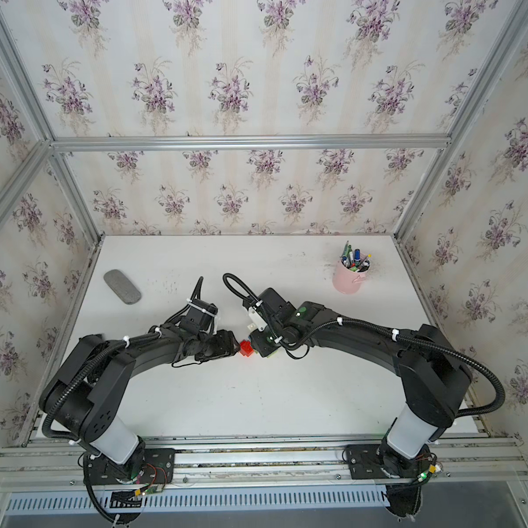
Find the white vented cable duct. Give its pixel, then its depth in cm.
(74, 500), 70.1 cm
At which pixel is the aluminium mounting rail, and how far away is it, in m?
(265, 460), 0.761 m
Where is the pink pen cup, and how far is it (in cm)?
(349, 273), 98.1 cm
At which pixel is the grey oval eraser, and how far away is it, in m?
(114, 278), 1.049 m
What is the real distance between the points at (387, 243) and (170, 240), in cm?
82.7
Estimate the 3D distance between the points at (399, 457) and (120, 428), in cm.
54.1
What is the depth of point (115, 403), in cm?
47.6
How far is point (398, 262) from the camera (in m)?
1.154
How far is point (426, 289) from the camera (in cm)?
113.1
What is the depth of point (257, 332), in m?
0.785
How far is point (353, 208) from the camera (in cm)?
119.2
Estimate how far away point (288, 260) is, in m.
1.153
